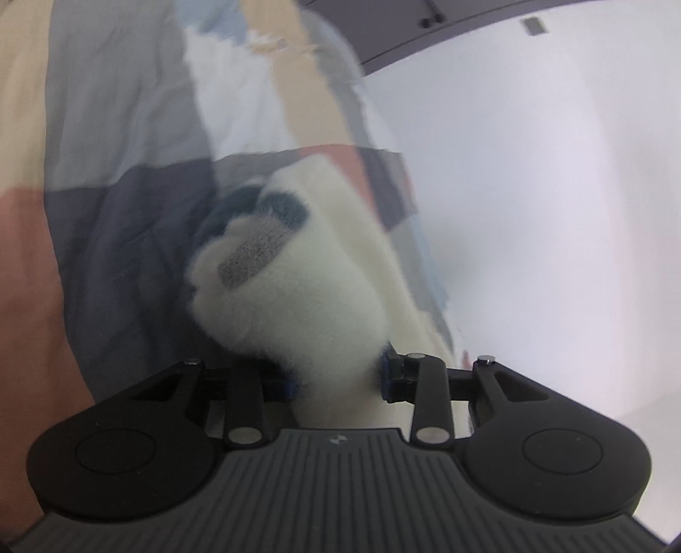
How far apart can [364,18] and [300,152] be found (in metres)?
1.231

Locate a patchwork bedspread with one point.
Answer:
[118, 179]

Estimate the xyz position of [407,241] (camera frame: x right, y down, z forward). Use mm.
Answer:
(134, -60, 672)

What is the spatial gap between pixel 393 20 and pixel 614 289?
151.6cm

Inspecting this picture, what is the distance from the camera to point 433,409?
0.237 ft

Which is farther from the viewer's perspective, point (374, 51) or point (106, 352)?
point (374, 51)

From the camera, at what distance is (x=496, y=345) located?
4.320 ft

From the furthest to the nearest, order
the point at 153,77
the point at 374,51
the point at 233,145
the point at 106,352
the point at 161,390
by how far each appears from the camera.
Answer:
the point at 374,51 > the point at 233,145 > the point at 153,77 > the point at 106,352 > the point at 161,390

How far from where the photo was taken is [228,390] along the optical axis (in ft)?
0.265

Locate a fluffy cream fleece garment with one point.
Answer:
(299, 289)

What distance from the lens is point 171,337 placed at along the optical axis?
170 mm

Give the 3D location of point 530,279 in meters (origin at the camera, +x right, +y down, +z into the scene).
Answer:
(0.780, 0.043, 1.186)

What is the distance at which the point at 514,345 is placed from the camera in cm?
128.1

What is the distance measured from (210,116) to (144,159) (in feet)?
0.300

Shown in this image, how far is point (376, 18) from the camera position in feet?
3.575

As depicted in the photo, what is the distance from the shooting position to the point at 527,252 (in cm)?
116.2

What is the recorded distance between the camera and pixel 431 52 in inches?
41.96

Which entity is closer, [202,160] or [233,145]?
[202,160]

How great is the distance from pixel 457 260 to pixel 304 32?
3.438 feet

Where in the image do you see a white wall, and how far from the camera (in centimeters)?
[533,191], 108.6 centimeters
